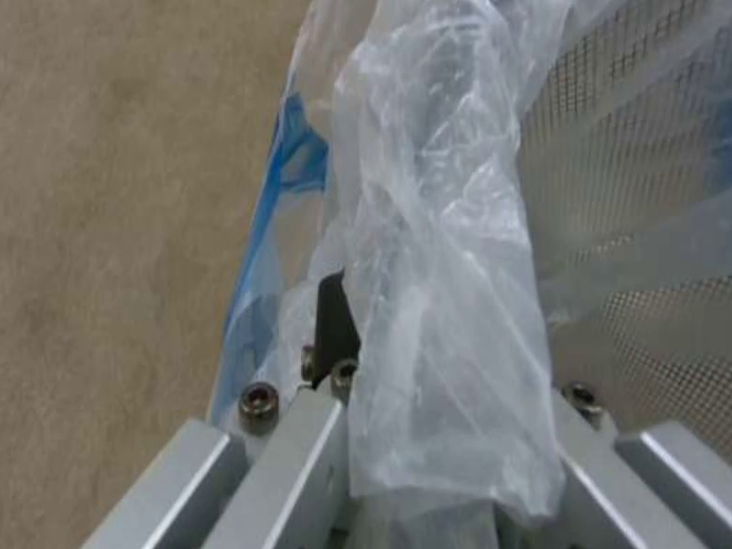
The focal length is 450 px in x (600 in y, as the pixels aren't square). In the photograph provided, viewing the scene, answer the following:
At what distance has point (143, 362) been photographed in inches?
18.65

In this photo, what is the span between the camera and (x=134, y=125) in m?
0.540

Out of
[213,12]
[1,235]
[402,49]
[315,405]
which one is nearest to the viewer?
[315,405]

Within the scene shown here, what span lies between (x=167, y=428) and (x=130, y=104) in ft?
1.004

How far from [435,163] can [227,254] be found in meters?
0.444

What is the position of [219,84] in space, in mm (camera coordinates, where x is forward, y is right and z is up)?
(572, -189, 184)

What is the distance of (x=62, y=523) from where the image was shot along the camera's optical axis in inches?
16.76

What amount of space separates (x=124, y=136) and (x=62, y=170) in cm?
7.6

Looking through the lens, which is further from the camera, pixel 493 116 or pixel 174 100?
pixel 174 100

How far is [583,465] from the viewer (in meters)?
0.083

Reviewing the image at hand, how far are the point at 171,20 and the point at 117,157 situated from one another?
0.541 ft

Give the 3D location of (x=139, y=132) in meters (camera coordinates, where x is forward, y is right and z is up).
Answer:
(0.539, -0.278, 0.131)

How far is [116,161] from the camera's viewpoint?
1.723 ft

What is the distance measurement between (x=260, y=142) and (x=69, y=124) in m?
0.232

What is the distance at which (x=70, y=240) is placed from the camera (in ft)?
1.620

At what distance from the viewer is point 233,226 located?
0.526m

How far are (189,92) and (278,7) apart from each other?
0.513 ft

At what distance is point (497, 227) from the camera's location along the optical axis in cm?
10.2

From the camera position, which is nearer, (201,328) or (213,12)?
(201,328)

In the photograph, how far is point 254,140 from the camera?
558 mm

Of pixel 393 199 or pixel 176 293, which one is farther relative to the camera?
pixel 176 293

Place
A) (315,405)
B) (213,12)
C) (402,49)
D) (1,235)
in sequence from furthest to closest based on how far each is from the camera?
(213,12), (1,235), (402,49), (315,405)

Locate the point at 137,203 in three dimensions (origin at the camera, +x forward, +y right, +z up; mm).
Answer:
(516, -268, 62)
